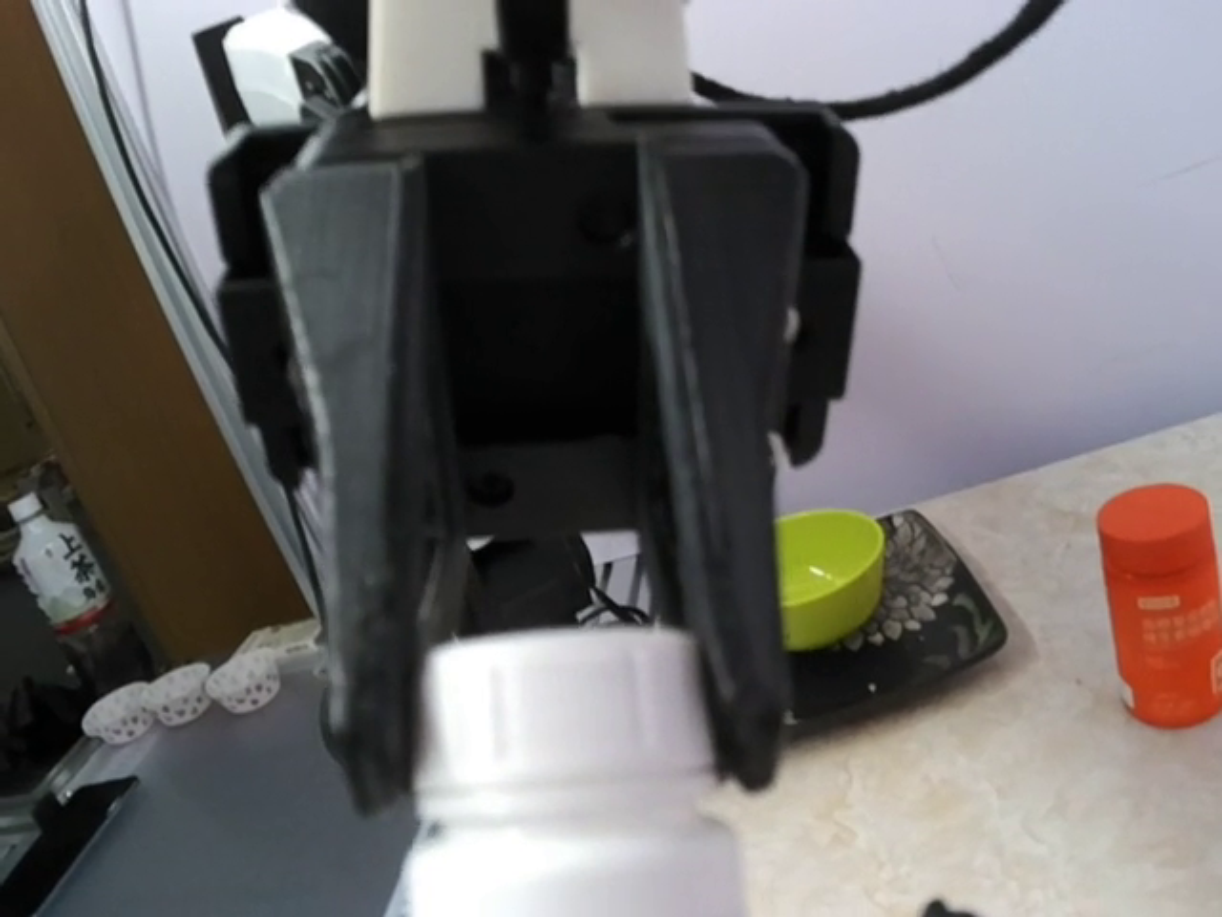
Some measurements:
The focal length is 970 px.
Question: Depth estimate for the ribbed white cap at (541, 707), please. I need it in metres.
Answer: 0.079 metres

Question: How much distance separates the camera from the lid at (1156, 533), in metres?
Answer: 0.388 metres

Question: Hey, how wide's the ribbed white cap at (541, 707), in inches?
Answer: 0.5 inches

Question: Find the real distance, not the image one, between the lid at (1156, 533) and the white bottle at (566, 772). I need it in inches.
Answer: 15.6 inches

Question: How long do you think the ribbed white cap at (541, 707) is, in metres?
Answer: 0.024 metres

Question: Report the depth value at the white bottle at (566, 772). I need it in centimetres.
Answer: 7.6 centimetres

